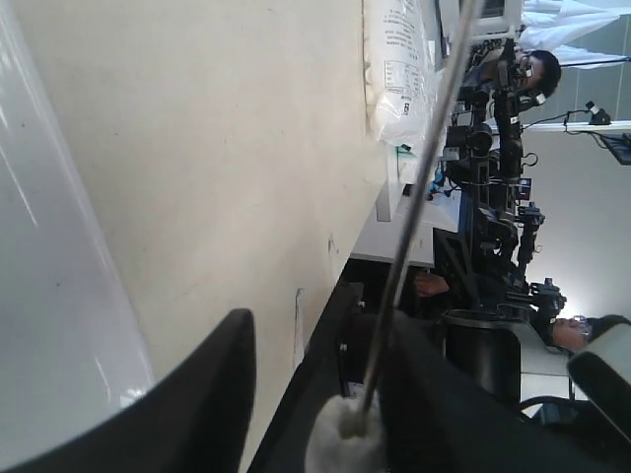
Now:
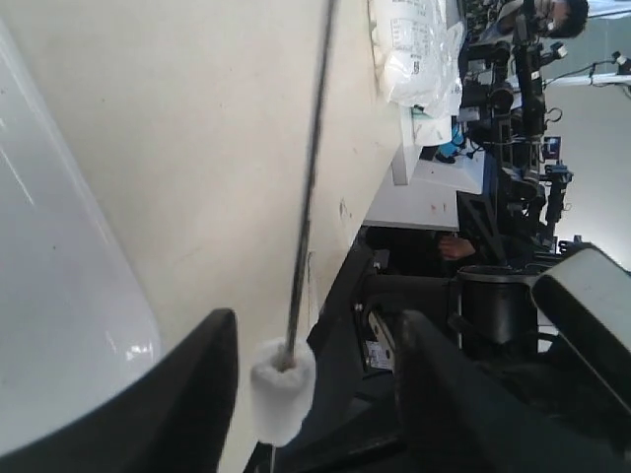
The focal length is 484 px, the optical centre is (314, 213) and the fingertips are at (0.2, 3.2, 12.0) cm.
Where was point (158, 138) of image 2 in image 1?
[165, 172]
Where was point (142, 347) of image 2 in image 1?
[135, 390]
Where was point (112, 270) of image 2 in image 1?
[113, 307]
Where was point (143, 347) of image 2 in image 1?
[136, 390]
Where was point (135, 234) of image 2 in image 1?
[136, 268]
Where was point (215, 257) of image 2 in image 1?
[210, 293]
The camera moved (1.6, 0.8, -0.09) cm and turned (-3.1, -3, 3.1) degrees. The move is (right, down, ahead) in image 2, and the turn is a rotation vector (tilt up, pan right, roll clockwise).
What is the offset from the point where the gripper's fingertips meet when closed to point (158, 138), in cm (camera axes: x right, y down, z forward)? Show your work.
In image 1: (165, 172)
Lens distortion: small
Without the rotation = (165, 172) rotated by (3.1, 3, -3.1) degrees = (189, 154)
Shift in x = 189 - 158 = 31 px
Pixels from centre = 189 - 314 = -125 px
Depth = (focal length × move right - pixels from centre × move ahead) / shift = (484 × 1.6 - (-125) × (-0.09)) / 31 = (774.4 - 11.25) / 31 = 763.15 / 31 = 24.6 cm
Right of the camera = (x - centre x) × depth / focal length = (158 - 314) × 24.6 / 484 = -7.9 cm
Down from the camera = (y - centre y) × depth / focal length = (138 - 213) × 24.6 / 484 = -3.8 cm
From the fingertips = (right, down, depth) - fingertips = (-7.9, -3.8, 24.6) - (0.2, 3.2, 12.0) = (-8.1, -7.0, 12.6) cm
Between the fingers? no
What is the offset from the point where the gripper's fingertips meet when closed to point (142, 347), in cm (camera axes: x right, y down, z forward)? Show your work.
In image 1: (135, 390)
Lens distortion: small
Without the rotation = (135, 390) rotated by (3.1, 3, -3.1) degrees = (175, 366)
Shift in x = 175 - 142 = 33 px
Pixels from centre = 175 - 314 = -139 px
Depth = (focal length × move right - pixels from centre × move ahead) / shift = (484 × 1.6 - (-139) × (-0.09)) / 33 = (774.4 - 12.51) / 33 = 761.89 / 33 = 23.1 cm
Right of the camera = (x - centre x) × depth / focal length = (142 - 314) × 23.1 / 484 = -8.2 cm
Down from the camera = (y - centre y) × depth / focal length = (347 - 213) × 23.1 / 484 = 6.4 cm
From the fingertips = (right, down, depth) - fingertips = (-8.2, 6.4, 23.1) - (0.2, 3.2, 12.0) = (-8.4, 3.2, 11.1) cm
Between the fingers? no
